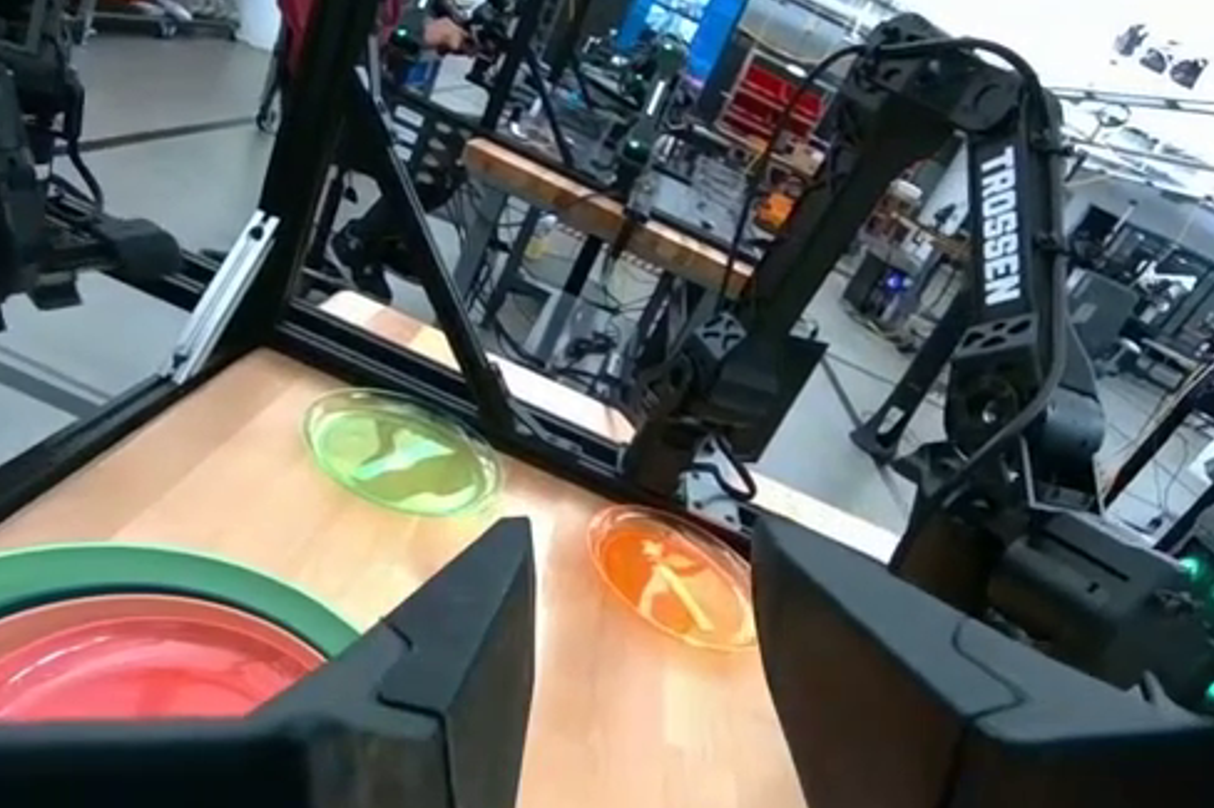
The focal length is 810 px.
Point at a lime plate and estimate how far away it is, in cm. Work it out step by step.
Location: (399, 453)
Opposite edges: (304, 422), (497, 486)
Size in pixels = sqrt((497 - 304)^2 + (486 - 422)^2) = 203 px
Real size: about 15.3 cm
Distance from the camera = focal length * real size / size in pixels = 810 * 15.3 / 203 = 61.0 cm
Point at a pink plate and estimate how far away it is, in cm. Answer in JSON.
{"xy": [123, 657], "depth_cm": 33.3}
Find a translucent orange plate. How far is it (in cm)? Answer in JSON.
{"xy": [675, 573], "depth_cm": 62.3}
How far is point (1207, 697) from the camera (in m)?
2.689
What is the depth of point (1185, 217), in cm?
458.6
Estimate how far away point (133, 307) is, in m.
2.250
